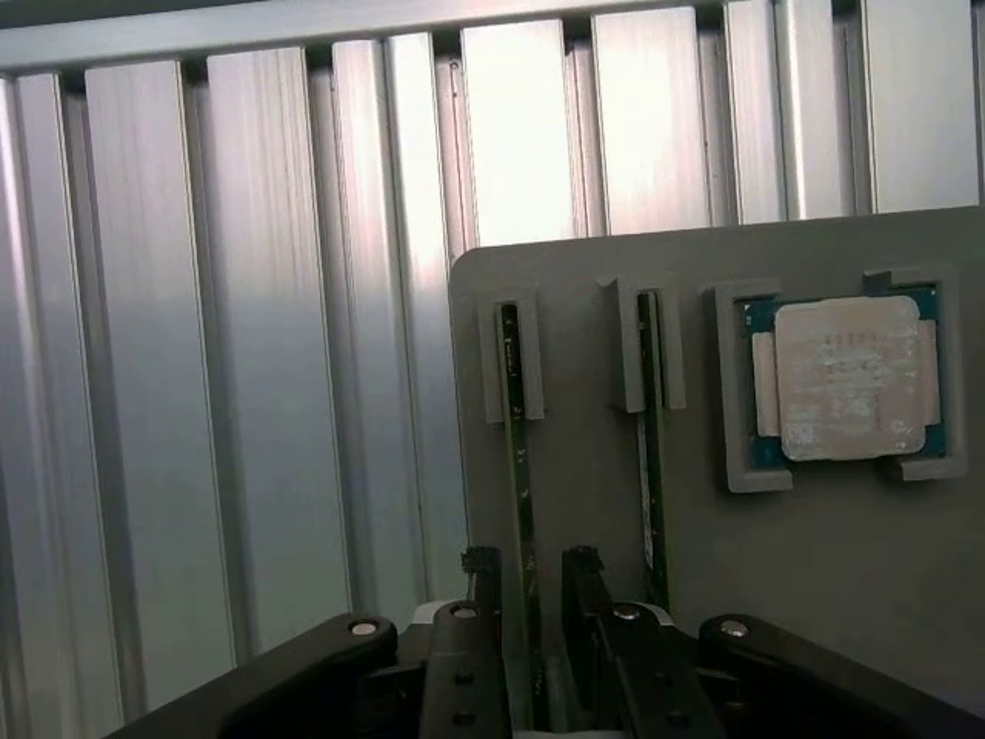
Q: is the ram down or up from the grey holder seen at <799, 616> in the frame
A: up
Q: In the photo, is the square silver processor chip further right or further left than the ram?
A: right
Q: In the photo, does the grey holder seen at <799, 616> lie right or left of the ram?
A: right
Q: For moving the grey holder seen at <799, 616> to the square silver processor chip, state the direction in the image: up or down.
A: up
Q: Is the square silver processor chip narrower than 1.8 centimeters or not? Answer yes or no.
A: no
